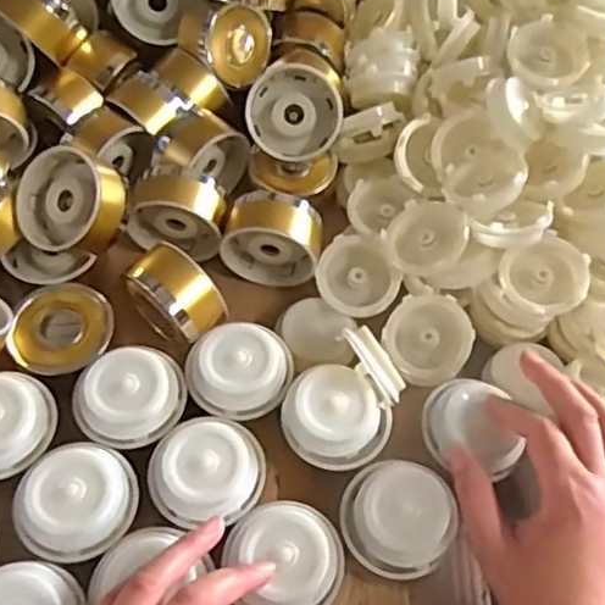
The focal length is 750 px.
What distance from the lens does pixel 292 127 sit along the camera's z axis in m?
0.534

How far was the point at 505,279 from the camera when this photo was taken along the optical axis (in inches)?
19.39

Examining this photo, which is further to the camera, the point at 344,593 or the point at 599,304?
the point at 599,304

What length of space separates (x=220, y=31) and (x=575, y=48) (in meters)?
0.258

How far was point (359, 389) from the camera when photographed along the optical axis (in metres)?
0.449

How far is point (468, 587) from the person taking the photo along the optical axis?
445mm

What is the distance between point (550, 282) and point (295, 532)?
0.236 m

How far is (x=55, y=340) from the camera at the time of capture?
473 mm

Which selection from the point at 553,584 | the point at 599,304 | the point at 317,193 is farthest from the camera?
the point at 317,193

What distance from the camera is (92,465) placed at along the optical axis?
1.361ft

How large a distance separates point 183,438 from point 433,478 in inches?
5.65

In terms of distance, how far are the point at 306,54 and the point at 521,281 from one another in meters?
0.244

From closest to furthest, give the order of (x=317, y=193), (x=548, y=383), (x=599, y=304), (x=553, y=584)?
(x=553, y=584) → (x=548, y=383) → (x=599, y=304) → (x=317, y=193)

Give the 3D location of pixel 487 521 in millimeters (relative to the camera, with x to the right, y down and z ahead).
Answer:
(101, 119, 404)

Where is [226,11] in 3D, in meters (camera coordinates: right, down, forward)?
(-0.055, -0.210, 0.544)

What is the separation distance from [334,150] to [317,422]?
0.219m

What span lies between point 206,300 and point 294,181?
0.127m

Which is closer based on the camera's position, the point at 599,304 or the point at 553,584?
the point at 553,584

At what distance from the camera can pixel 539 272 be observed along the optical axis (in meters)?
0.493

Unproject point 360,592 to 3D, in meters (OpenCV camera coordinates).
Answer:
(0.034, 0.170, 0.439)

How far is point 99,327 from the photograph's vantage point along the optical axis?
477 millimetres

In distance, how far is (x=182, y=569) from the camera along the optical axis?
0.367 m

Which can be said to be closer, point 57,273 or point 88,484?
point 88,484
